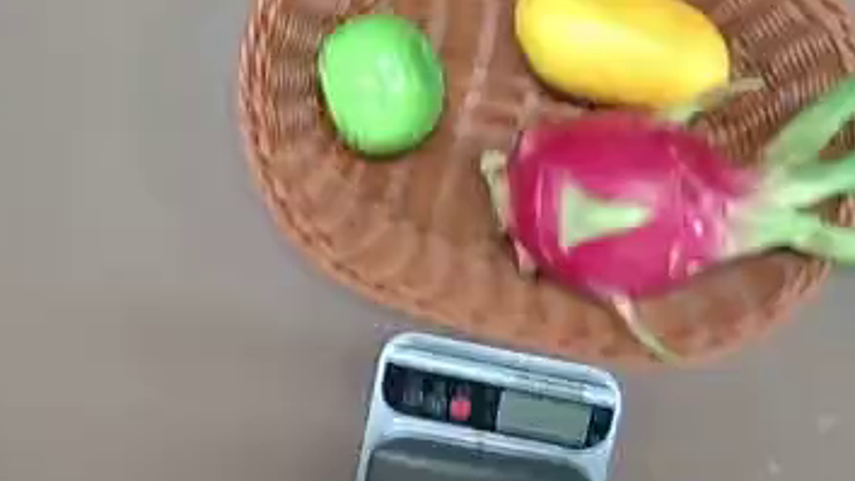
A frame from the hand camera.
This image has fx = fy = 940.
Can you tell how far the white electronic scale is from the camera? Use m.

0.566

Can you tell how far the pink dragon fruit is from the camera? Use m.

0.444

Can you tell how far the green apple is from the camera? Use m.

0.487

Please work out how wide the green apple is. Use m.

0.064

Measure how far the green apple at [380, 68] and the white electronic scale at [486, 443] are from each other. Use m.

0.231

